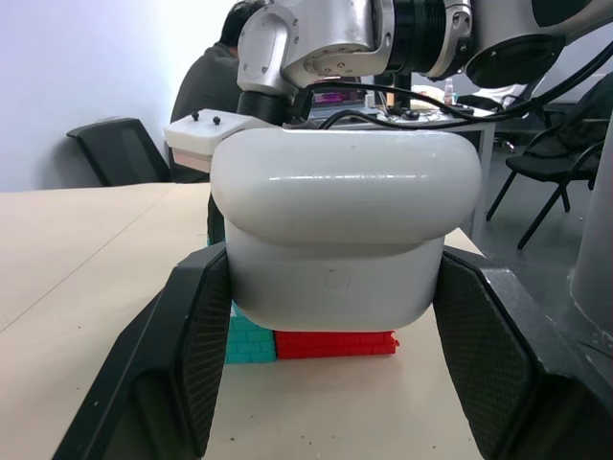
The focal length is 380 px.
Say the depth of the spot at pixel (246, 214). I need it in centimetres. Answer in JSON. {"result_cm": 7.7}
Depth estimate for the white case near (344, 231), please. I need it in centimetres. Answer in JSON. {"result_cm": 7.6}
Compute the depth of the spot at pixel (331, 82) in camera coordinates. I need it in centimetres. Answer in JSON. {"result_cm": 30.2}
